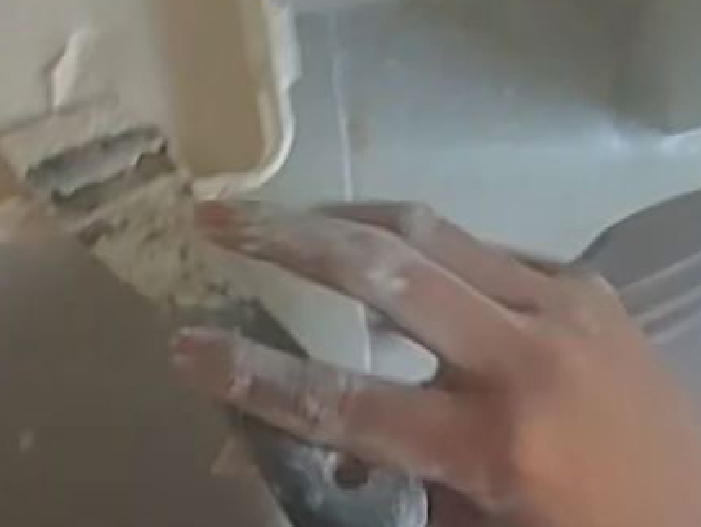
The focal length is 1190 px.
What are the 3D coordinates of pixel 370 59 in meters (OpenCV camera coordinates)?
(0.014, -0.146, 0.856)

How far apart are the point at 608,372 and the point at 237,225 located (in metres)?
0.103

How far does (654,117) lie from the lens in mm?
887

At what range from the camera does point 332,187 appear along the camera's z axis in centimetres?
86.1

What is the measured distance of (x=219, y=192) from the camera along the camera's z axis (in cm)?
39.3

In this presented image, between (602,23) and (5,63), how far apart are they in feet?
1.832

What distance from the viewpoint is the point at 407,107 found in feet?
2.851

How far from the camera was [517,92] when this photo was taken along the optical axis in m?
0.880

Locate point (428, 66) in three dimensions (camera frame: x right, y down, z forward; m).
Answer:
(0.056, -0.143, 0.868)

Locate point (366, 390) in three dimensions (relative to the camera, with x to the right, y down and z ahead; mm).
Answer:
(4, 31, 304)

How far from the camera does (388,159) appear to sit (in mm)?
871

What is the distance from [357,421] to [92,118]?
0.539 feet

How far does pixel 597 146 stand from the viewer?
0.889 metres

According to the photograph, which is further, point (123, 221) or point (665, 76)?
point (665, 76)

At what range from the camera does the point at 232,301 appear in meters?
0.344

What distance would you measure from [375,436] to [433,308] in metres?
0.035

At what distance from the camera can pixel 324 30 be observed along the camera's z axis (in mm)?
842

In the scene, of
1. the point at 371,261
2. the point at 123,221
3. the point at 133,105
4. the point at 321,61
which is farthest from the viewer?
the point at 321,61

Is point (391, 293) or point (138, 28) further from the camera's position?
point (138, 28)

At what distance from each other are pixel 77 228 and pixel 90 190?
0.016 meters

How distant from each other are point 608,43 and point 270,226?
62.1 centimetres

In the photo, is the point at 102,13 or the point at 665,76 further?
the point at 665,76

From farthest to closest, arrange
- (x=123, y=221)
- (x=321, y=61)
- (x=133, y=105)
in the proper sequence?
(x=321, y=61), (x=133, y=105), (x=123, y=221)
